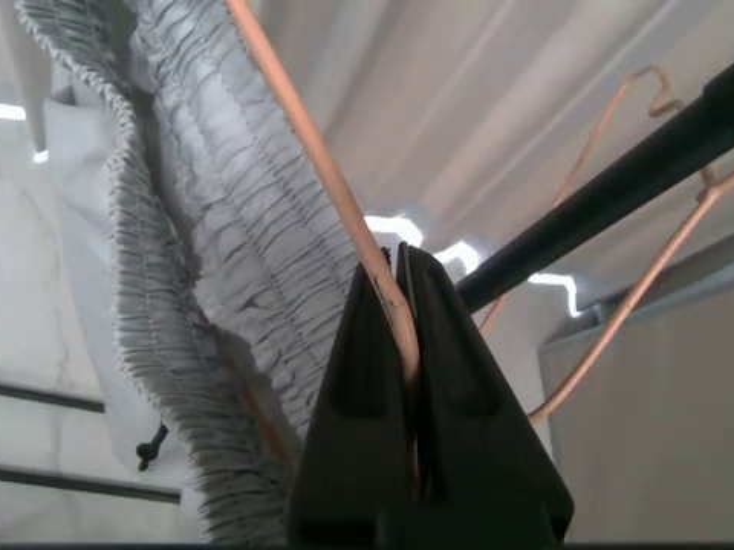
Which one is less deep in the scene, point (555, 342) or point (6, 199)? point (6, 199)
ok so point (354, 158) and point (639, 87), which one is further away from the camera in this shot point (354, 158)
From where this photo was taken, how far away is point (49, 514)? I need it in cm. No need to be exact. 86
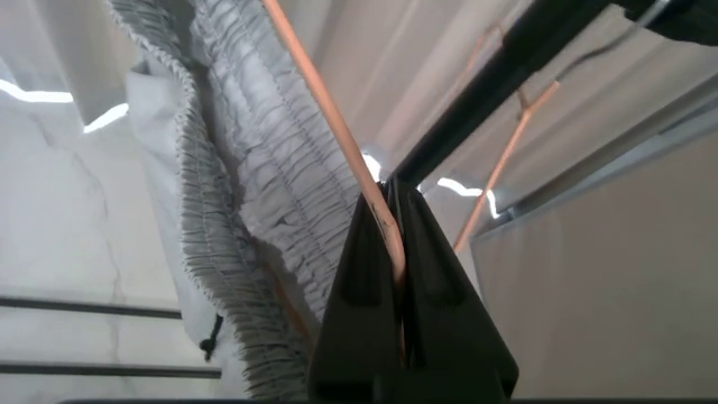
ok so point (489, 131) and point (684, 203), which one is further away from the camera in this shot point (489, 131)
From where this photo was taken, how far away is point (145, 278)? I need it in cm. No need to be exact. 99
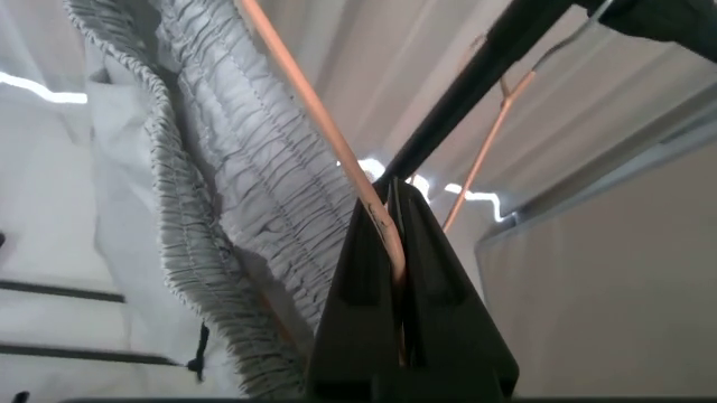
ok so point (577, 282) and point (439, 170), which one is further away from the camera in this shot point (439, 170)
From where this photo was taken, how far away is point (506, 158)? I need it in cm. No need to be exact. 132
